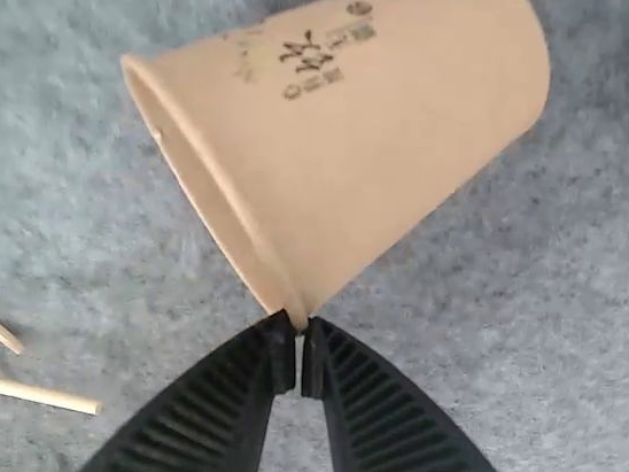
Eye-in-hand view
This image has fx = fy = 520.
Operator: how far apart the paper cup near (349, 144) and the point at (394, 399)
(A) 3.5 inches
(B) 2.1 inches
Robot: (B) 2.1 inches
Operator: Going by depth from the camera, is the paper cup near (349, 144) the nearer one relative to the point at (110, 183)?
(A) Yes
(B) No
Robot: (A) Yes
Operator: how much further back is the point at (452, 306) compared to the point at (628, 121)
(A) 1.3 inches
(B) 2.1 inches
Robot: (A) 1.3 inches
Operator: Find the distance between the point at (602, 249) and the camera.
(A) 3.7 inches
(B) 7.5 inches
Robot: (B) 7.5 inches
